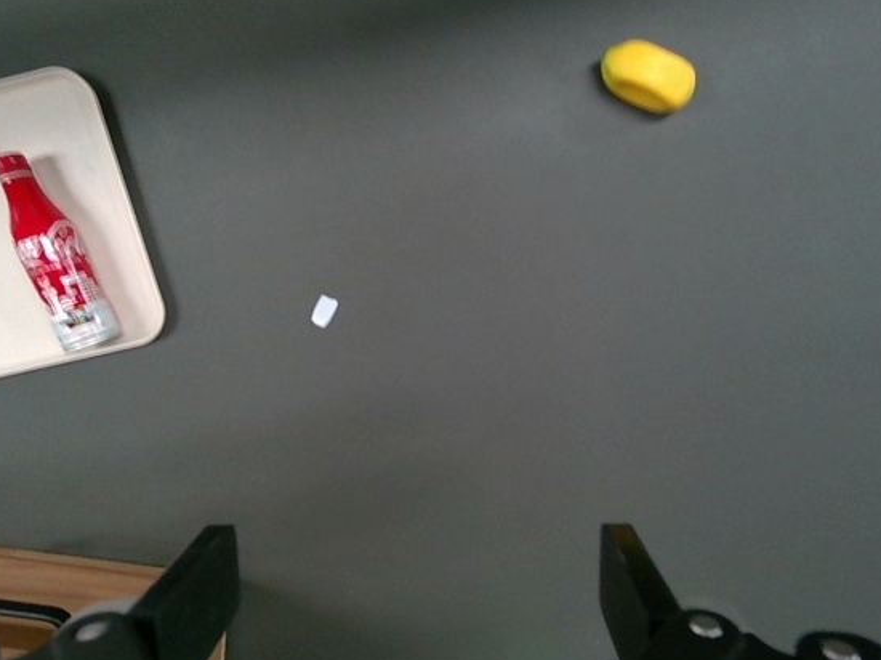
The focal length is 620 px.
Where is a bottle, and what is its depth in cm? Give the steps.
Location: (50, 250)
Opposite edges: (5, 152), (93, 343)
Apparent size = √((93 - 5)² + (343 - 152)²) = 210 px
Physical size ≈ 19.0 cm
Depth = focal length × physical size / apparent size = 620 × 19.0 / 210 = 56.1 cm
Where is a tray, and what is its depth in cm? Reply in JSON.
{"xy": [44, 114], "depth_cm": 58.8}
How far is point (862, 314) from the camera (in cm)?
62.3
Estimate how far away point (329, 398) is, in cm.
63.9
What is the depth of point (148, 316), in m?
0.623
